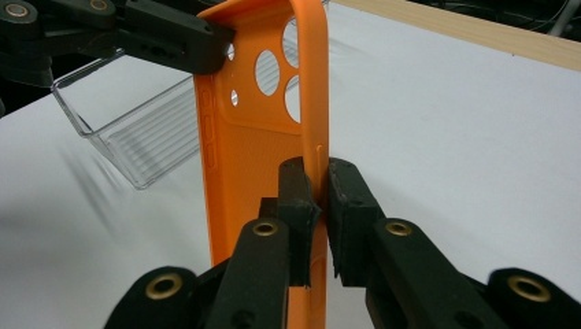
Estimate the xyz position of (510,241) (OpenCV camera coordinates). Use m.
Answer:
(0.151, 0.053, 0.202)

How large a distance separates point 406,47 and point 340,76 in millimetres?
94

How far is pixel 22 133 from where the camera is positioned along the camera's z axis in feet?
1.083

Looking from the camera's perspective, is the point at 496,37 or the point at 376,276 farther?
the point at 496,37

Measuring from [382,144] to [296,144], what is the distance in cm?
18.6

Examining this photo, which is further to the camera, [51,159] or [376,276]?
[51,159]

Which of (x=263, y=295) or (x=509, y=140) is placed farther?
(x=509, y=140)

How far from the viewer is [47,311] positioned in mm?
207

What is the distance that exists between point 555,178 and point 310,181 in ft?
0.799

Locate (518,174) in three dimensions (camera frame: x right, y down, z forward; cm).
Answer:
(18.1, 0.8, 23.2)

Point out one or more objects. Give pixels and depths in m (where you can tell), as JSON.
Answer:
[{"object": "clear plastic tray", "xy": [129, 129]}, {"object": "phone case", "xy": [254, 150], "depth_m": 0.121}]

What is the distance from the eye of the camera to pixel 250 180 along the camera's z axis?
0.425 feet

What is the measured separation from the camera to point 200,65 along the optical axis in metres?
0.107

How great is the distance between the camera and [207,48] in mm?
104

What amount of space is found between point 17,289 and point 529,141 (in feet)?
1.382

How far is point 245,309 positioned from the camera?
4.7cm

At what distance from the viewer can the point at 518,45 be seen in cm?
36.1

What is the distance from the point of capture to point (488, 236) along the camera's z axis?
0.676 feet
